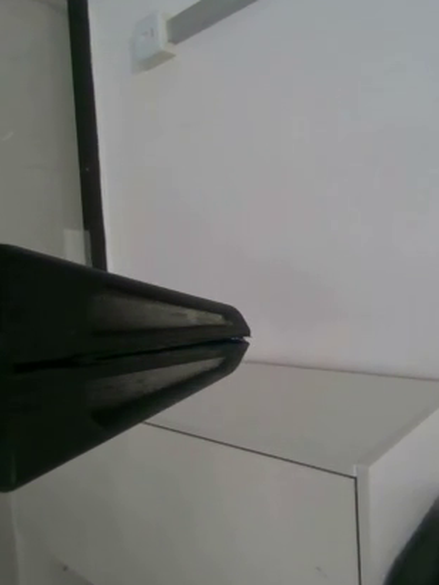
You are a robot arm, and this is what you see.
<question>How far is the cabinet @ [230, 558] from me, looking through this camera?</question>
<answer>0.467 meters.</answer>
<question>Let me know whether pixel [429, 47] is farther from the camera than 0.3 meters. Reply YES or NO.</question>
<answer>YES.</answer>
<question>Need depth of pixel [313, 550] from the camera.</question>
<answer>0.394 meters.</answer>
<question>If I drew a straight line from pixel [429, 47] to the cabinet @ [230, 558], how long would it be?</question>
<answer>0.659 meters.</answer>
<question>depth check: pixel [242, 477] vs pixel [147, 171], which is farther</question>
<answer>Pixel [147, 171].</answer>
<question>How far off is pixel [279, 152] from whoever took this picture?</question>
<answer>0.764 meters.</answer>
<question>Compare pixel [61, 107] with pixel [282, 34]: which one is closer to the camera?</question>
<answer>Pixel [282, 34].</answer>
